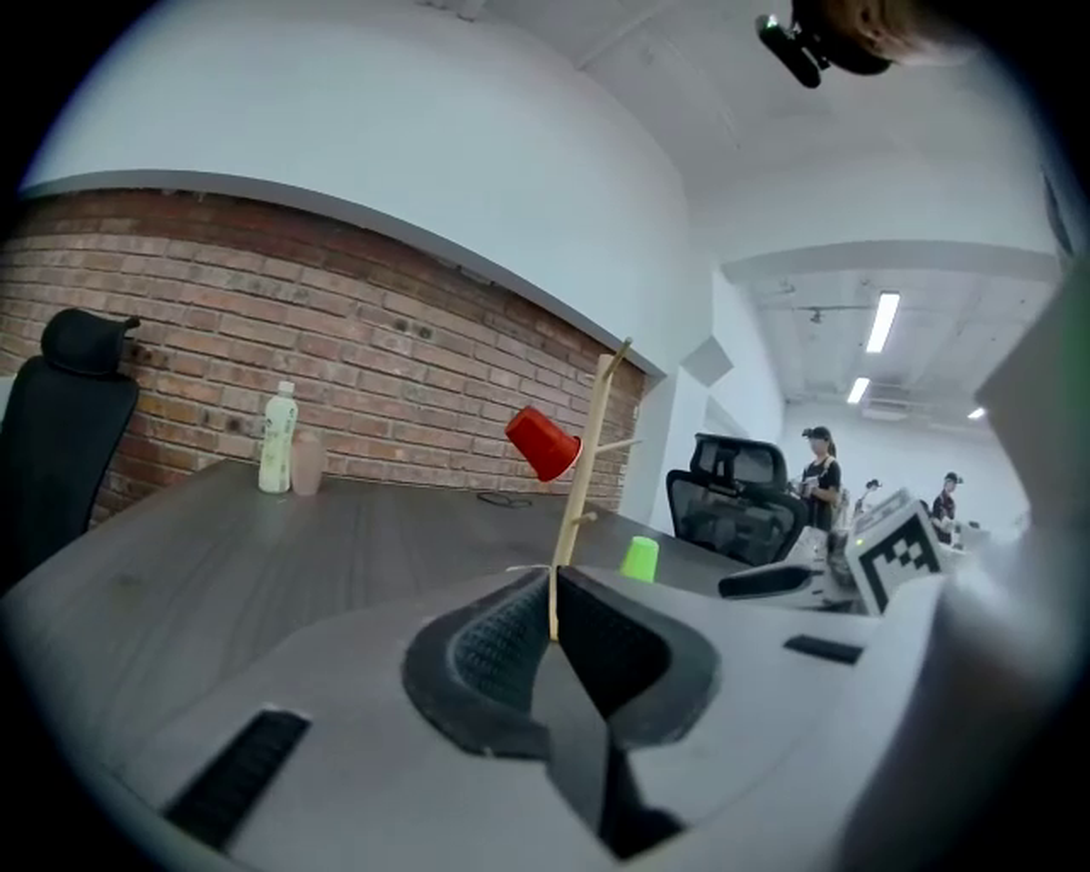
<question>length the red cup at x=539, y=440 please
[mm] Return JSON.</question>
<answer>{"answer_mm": 86}</answer>
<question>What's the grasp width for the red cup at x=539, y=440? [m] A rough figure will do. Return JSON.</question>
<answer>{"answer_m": 0.05}</answer>
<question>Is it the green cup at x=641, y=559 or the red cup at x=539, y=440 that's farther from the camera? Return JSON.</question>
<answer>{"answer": "green cup"}</answer>
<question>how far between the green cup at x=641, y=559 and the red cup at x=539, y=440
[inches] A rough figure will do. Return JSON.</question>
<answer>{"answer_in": 11}</answer>
